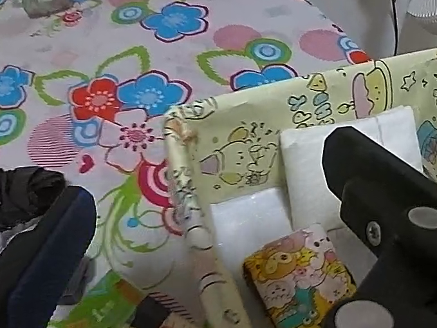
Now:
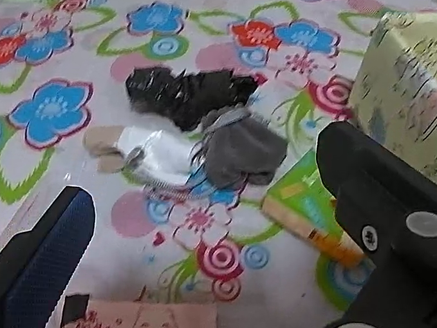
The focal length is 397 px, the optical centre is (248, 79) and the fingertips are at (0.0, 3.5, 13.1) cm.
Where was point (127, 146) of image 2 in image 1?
out of view
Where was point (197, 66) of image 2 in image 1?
[27, 152]
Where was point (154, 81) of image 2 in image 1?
out of view
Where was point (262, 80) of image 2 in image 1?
[88, 165]
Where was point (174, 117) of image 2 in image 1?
out of view
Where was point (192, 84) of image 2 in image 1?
[1, 190]
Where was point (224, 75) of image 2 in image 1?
[28, 179]
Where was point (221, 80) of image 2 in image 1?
[24, 185]
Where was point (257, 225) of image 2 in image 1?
out of view
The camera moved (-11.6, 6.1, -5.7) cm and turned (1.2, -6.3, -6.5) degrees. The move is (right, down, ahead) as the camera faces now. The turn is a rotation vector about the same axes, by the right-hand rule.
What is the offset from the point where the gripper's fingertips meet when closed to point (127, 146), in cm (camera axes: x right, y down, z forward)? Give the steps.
Same point in image 1: out of view, so can't triangulate
Depth ~ 27.6 cm
Right of the camera ~ -8.8 cm
Down from the camera ~ 4.8 cm
From the fingertips = (right, down, depth) - fingertips = (-8.8, 4.8, 27.6) - (0.0, 3.5, 13.1) = (-8.8, 1.3, 14.5) cm
Between the fingers? no
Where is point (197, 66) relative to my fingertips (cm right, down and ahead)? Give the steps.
Same point in image 1: (27, 152)
Lens distortion: too large to triangulate
Depth ~ 38.1 cm
Right of the camera = (x - centre x) * depth / focal length = (197 - 248) * 38.1 / 397 = -4.9 cm
Down from the camera = (y - centre y) * depth / focal length = (66 - 79) * 38.1 / 397 = -1.2 cm
From the fingertips = (right, down, depth) - fingertips = (-4.9, -1.2, 38.1) - (0.0, 3.5, 13.1) = (-4.9, -4.7, 25.0) cm
Between the fingers? no
